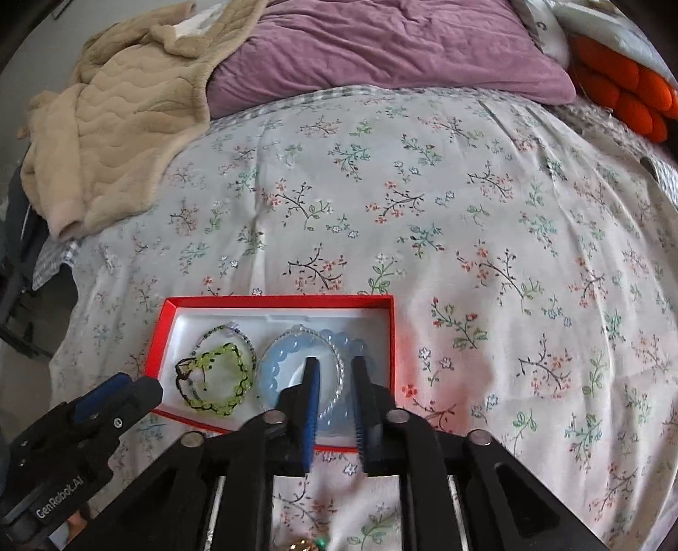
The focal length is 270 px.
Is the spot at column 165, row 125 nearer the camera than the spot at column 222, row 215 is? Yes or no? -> No.
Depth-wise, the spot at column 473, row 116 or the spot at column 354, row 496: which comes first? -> The spot at column 354, row 496.
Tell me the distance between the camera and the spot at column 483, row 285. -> 20.1 cm.
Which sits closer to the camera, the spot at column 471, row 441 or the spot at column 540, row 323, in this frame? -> The spot at column 471, row 441.
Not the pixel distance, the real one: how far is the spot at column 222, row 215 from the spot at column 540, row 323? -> 34.8 cm.
